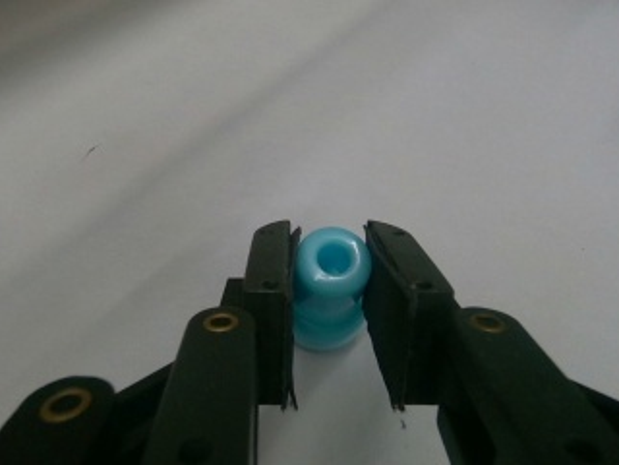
Q1. how far away is the spot at pixel (223, 361) from the camera in this shot
In centimeters, please.
A1. 6.0

Q2. Could you work out the distance between the spot at pixel (215, 167) and the spot at pixel (115, 262)? In centimeters, please.
A2. 4.7

Q3. Straight-line distance, the spot at pixel (269, 423) to the spot at pixel (161, 82)? In centimeters, please.
A3. 13.1

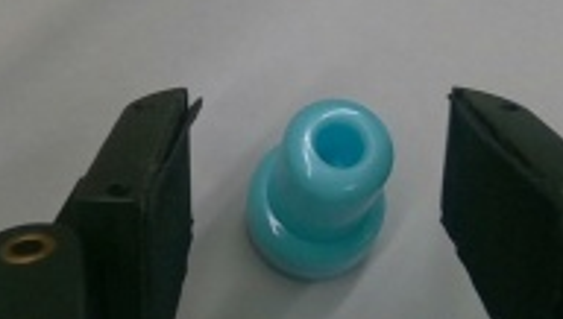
Q4. how far away is the spot at pixel (523, 30) from the camera in this shot
In centimeters, please.
A4. 15.8

Q5. Could you work out the distance between the spot at pixel (411, 156) and the spot at pixel (48, 19)? In centimeters, please.
A5. 8.9

Q6. Straight-line distance, the spot at pixel (502, 24) to the spot at pixel (523, 30)? In centimeters, please.
A6. 0.5

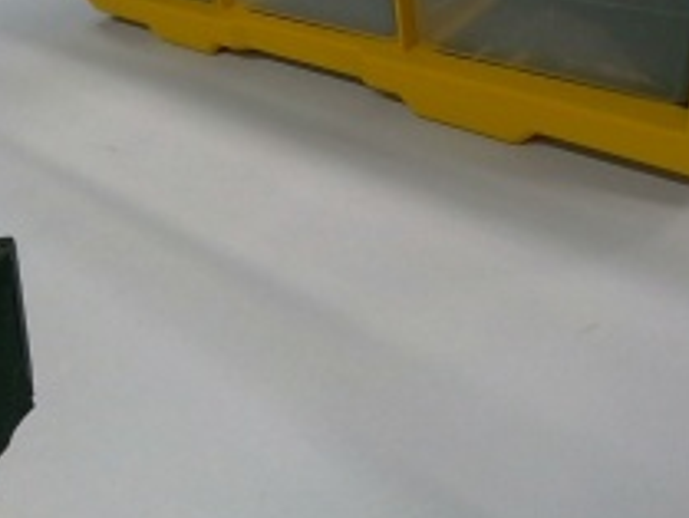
Q7. how far away is the spot at pixel (604, 169) from the camera in this shot
In centimeters, please.
A7. 26.0

Q8. Could you work out the distance between the spot at pixel (604, 169) and the spot at pixel (143, 113)? In centimeters, please.
A8. 21.5

Q9. Straight-line distance, the spot at pixel (674, 31) to the spot at pixel (314, 344)? In centimeters, please.
A9. 15.0

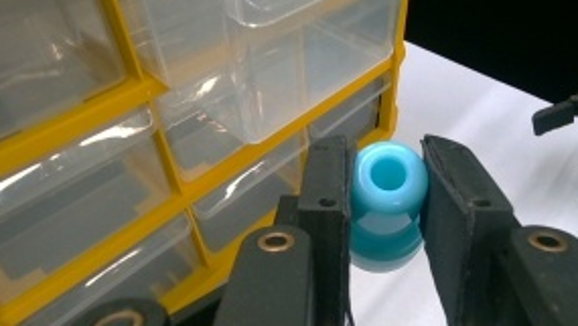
Q10. how far away is the spot at pixel (76, 110) from the camera in this shot
In centimeters, please.
A10. 23.6

Q11. Could you work out the distance between the spot at pixel (394, 98) and the spot at pixel (524, 205)? In centimeters, please.
A11. 17.6

Q12. Straight-line distance, the spot at pixel (570, 63) to the spot at pixel (76, 110)? In centimeters, please.
A12. 103.0

